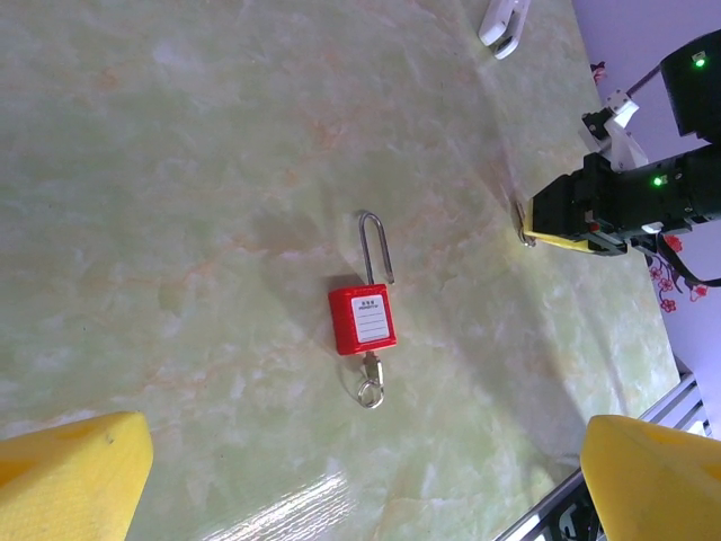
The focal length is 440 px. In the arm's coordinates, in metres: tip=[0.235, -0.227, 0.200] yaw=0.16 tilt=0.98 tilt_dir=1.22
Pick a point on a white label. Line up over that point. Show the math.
White label: at (363, 325)
Spot straight below the gripper: (165, 404)
Error right in the image ~ 0.116 m
Error up in the image ~ 0.054 m
Image right, in the arm's axes = (cos(yaw), sin(yaw)) = (cos(0.16), sin(0.16)) = (0.987, 0.159)
Image up, in the arm's axes = (-sin(yaw), cos(yaw)) = (-0.159, 0.987)
Move = error right * image right + error up * image up = 0.116 * (0.987, 0.159) + 0.054 * (-0.159, 0.987) = (0.106, 0.072) m
New position = tip + move = (0.235, -0.227) + (0.106, 0.072) = (0.341, -0.155) m
Distance to move = sqrt(0.106**2 + 0.072**2) = 0.128 m
Lined up before moving (within 0.02 m)? 0.128 >= 0.02, so no
